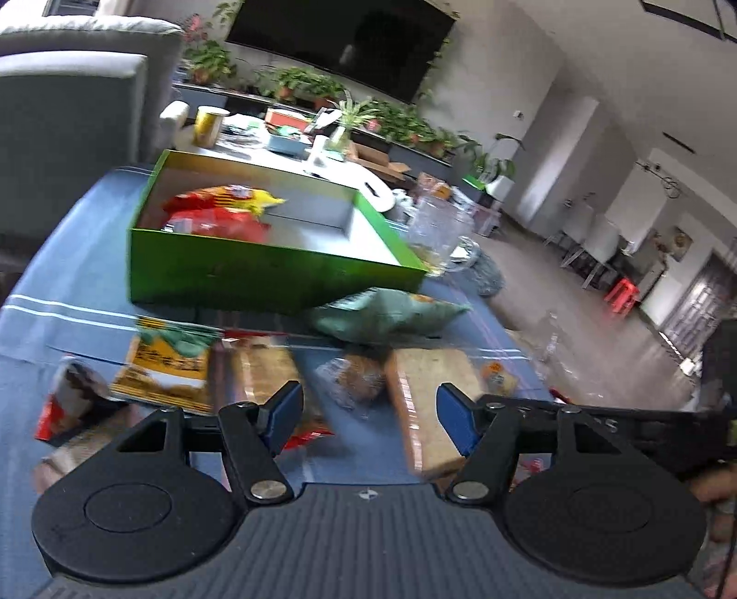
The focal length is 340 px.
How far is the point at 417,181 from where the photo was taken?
275.5 centimetres

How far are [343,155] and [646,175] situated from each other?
5.315m

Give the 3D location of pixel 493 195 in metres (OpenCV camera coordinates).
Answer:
(1.144, -1.033, 2.899)

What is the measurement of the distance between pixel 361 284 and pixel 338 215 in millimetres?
206

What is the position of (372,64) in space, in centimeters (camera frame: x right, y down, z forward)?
(3.5, -188.1, 218.0)

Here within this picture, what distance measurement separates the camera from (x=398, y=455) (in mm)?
237

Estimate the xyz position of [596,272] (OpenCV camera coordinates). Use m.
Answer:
(2.928, -0.470, 3.728)

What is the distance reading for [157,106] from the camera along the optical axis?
484 millimetres

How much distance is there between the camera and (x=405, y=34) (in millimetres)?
2055

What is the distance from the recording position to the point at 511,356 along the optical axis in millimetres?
418

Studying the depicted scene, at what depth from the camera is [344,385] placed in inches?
9.60

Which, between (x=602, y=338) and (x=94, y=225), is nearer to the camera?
(x=94, y=225)

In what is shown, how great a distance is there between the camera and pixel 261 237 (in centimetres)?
28.4

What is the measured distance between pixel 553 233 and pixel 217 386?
512.4cm

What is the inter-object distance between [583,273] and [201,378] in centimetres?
492.8

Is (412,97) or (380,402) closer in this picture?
(380,402)

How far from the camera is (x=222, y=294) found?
0.267 metres

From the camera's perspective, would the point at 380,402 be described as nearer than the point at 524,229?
Yes

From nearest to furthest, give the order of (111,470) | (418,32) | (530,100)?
(111,470) < (418,32) < (530,100)

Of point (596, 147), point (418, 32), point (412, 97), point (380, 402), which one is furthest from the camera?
point (596, 147)

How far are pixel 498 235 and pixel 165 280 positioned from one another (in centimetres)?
358.5

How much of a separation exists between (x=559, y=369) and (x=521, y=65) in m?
3.428

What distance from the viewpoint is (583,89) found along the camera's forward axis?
3.008 m
